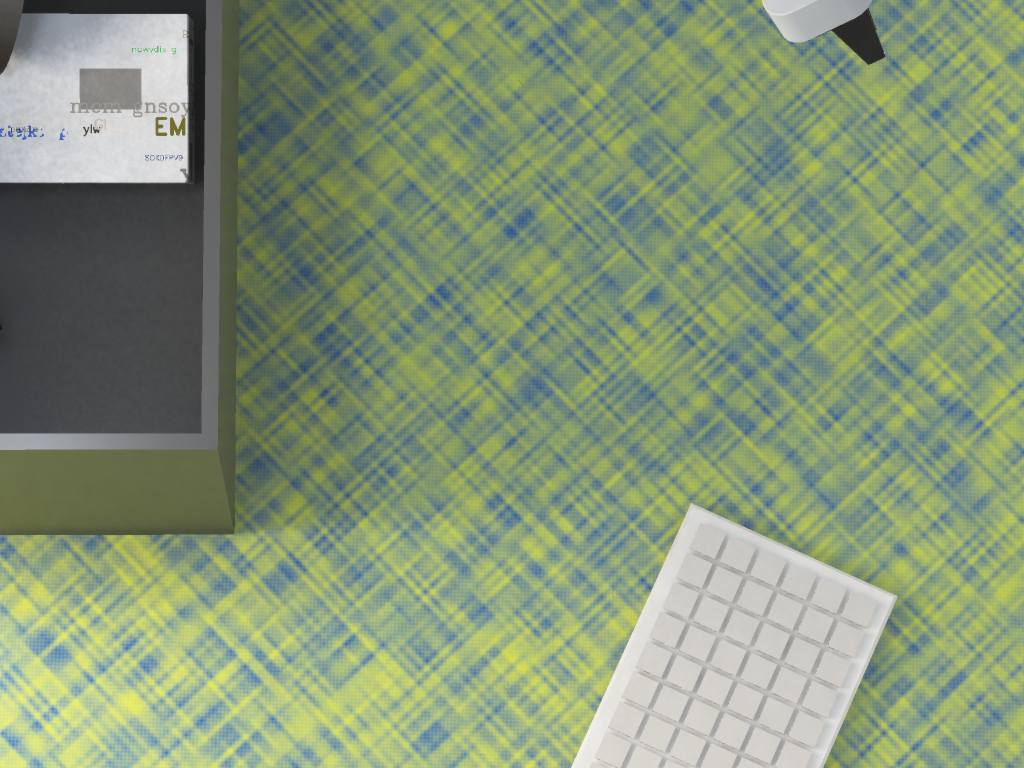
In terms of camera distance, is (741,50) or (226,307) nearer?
(226,307)

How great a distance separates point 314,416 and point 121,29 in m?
0.249

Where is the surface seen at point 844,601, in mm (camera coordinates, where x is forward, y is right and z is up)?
(2046, 191, -125)

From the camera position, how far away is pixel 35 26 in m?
2.035

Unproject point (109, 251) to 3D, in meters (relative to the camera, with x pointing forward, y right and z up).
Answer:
(2.092, -0.236, 0.078)

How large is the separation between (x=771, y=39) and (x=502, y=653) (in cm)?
40.7

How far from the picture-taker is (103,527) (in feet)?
6.671

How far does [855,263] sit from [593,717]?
31.3 centimetres

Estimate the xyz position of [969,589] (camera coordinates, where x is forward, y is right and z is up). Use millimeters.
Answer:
(2064, 265, -119)

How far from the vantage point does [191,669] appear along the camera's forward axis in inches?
80.19

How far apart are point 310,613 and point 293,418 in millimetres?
116

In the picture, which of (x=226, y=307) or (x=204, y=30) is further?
(x=204, y=30)

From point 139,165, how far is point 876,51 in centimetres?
42.5

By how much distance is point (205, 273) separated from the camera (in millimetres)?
1866

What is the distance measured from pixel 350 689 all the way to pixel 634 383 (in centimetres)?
24.5

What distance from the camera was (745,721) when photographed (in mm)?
2027

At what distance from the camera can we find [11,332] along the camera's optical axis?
2078mm

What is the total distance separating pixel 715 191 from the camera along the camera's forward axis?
2.117 meters

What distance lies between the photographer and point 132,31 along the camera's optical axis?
80.20 inches

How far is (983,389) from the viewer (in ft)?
6.868
